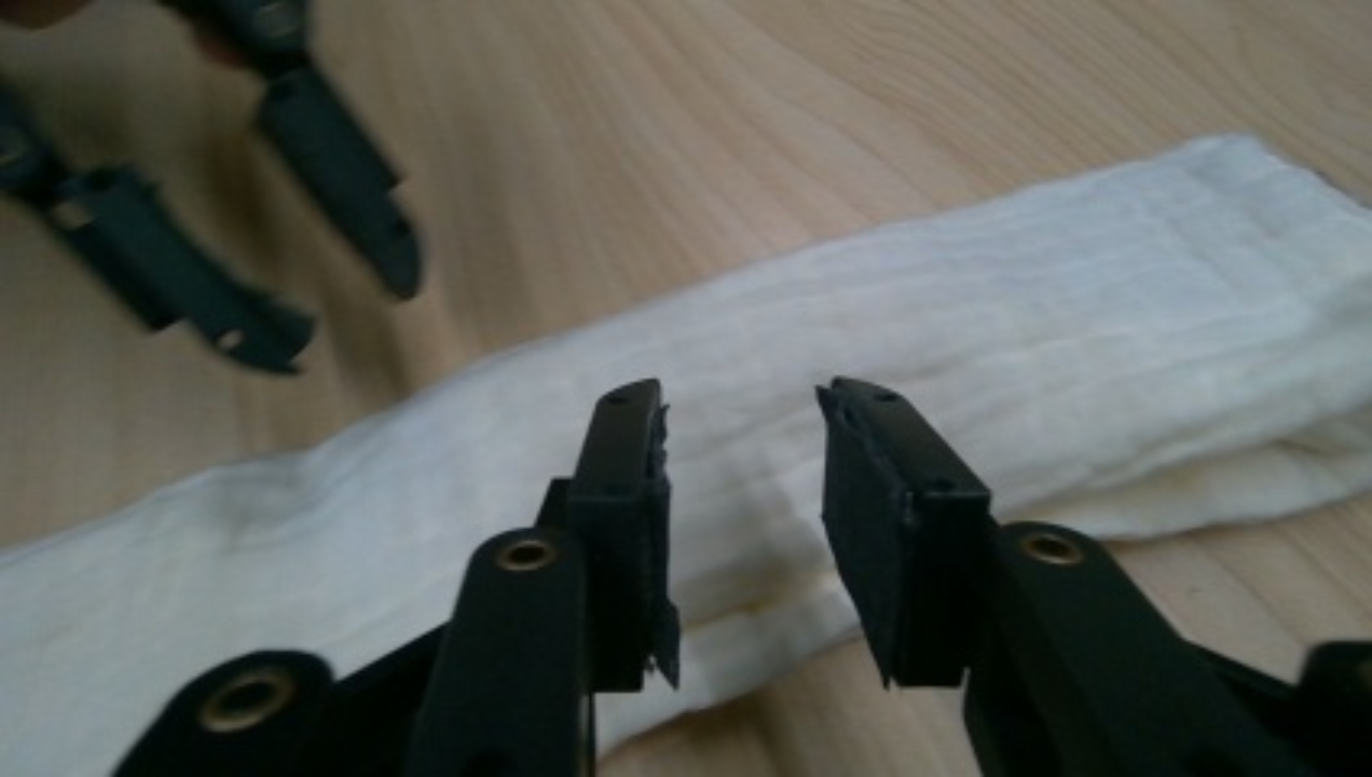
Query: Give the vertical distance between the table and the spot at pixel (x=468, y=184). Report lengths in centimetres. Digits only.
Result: 0.0
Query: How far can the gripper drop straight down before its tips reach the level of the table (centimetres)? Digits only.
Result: 2.6
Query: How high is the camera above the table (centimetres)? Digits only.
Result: 12.8
